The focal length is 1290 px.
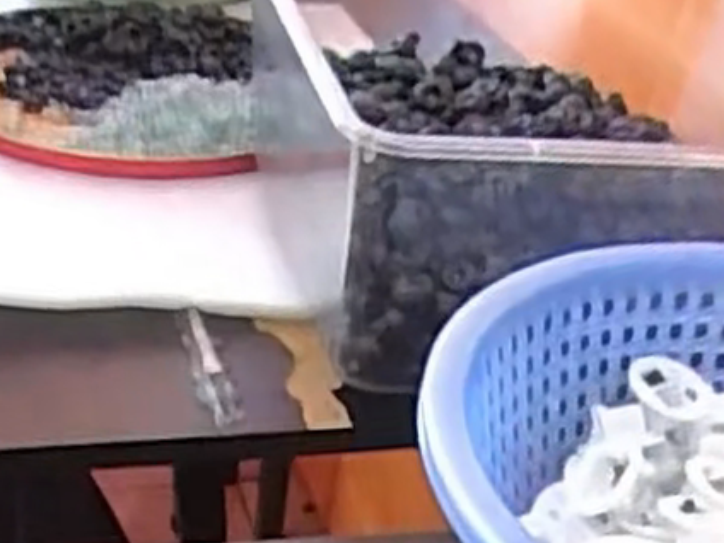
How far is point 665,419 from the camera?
0.521 meters

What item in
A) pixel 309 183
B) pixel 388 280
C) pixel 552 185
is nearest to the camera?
pixel 388 280

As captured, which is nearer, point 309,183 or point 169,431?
point 169,431

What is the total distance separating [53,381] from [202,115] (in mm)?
260

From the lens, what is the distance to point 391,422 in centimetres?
58.5

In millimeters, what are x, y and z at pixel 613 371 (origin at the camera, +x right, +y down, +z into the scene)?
(101, 41, 537)

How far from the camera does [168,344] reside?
639 millimetres

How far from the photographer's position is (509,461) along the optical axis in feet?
1.652

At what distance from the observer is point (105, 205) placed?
0.757 m

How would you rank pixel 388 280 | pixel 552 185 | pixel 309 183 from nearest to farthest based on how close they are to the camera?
pixel 388 280, pixel 552 185, pixel 309 183

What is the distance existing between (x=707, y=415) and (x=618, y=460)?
5.8 cm

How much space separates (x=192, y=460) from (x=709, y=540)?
0.741 ft

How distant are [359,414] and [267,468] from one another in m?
0.049

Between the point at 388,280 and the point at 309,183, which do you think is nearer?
the point at 388,280

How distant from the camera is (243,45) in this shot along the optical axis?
2.982ft

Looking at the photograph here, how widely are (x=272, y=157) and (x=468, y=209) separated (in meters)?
0.212

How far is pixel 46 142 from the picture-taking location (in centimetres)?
77.7

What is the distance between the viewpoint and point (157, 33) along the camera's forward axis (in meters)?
0.917

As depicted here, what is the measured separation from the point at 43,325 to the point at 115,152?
169mm

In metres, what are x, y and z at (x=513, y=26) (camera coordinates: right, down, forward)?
(0.133, -0.219, 1.195)

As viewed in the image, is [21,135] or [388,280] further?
[21,135]

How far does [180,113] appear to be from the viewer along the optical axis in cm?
79.7

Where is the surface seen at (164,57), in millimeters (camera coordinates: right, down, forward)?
(-136, -148, 889)
